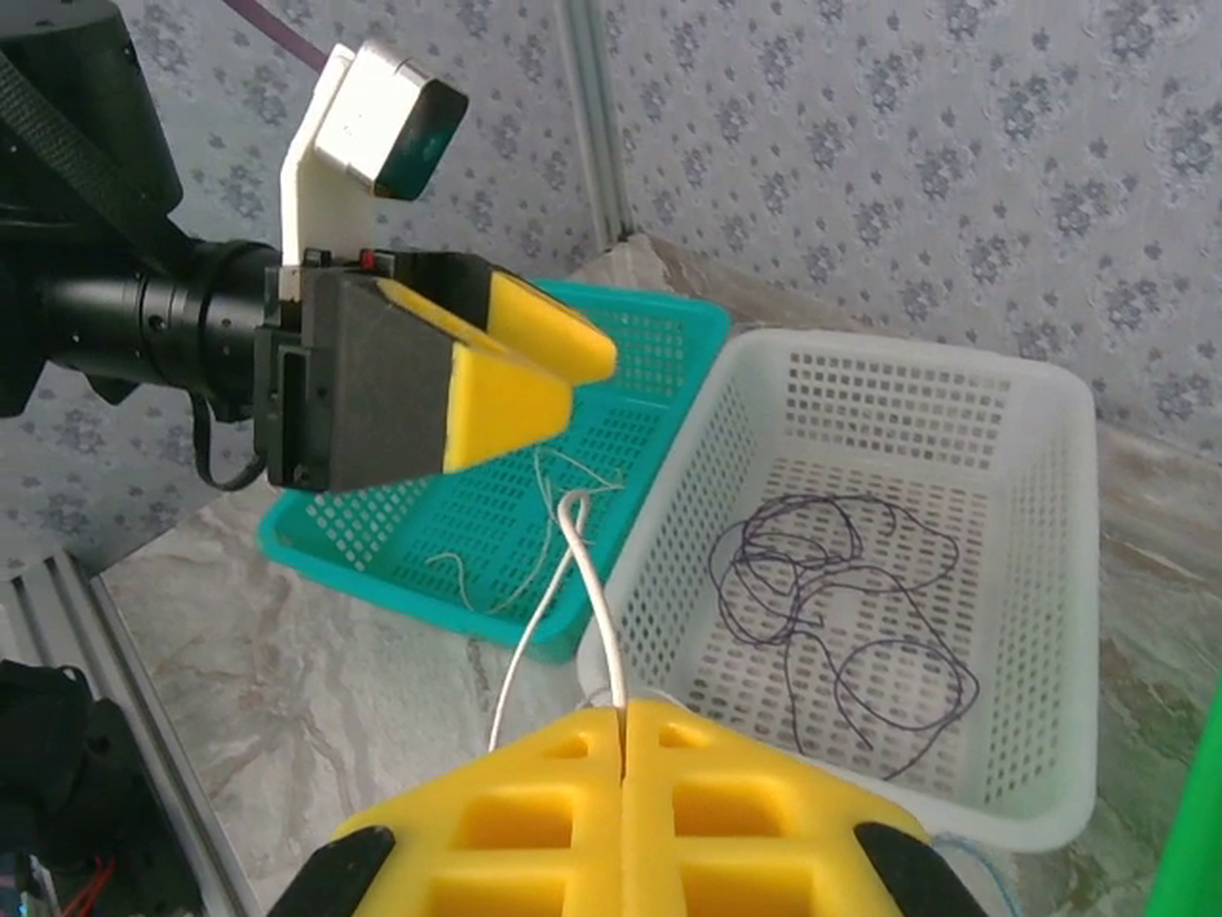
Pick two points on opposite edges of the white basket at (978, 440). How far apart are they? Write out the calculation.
Physical size ≈ 26.7 cm
Edge pixels: (621, 552), (1097, 613)
Apparent size = sqrt((1097 - 621)^2 + (613 - 552)^2) = 480 px
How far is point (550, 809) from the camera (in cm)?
7.2
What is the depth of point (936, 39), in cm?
57.1
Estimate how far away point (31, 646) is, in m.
0.635
